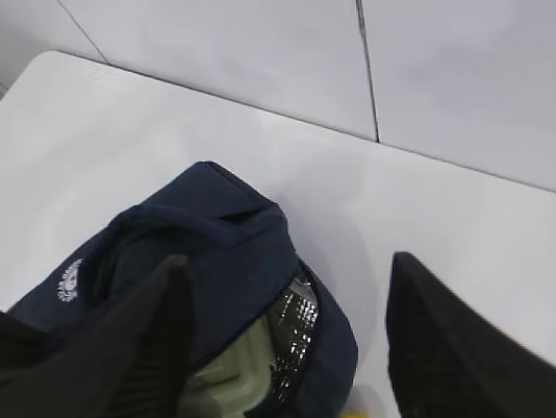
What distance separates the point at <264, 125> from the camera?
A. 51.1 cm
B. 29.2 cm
A.
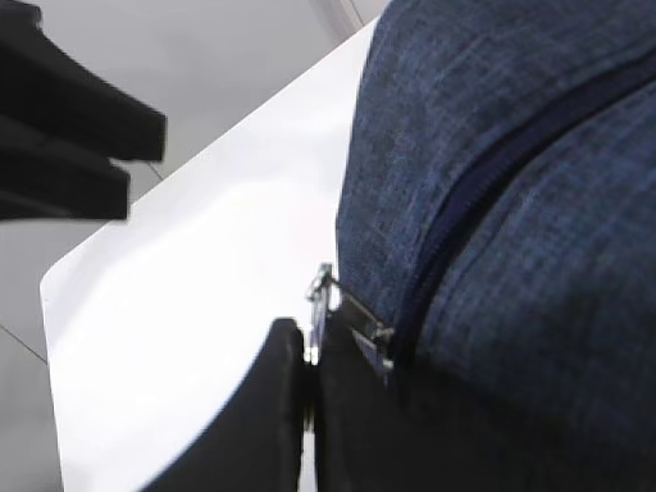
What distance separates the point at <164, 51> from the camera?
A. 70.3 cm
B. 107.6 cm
B.
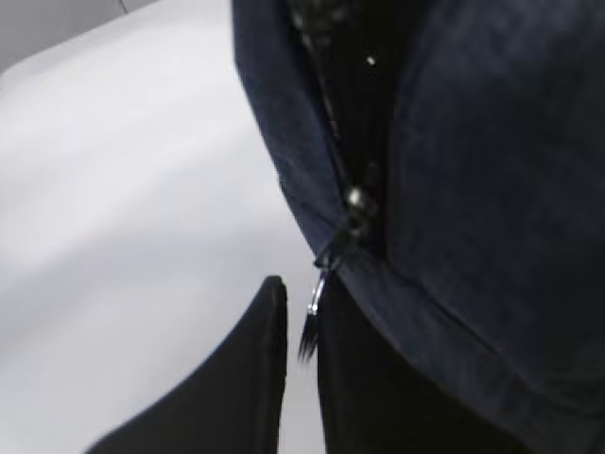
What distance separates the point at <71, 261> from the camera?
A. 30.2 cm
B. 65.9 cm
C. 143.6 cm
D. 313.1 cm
A.
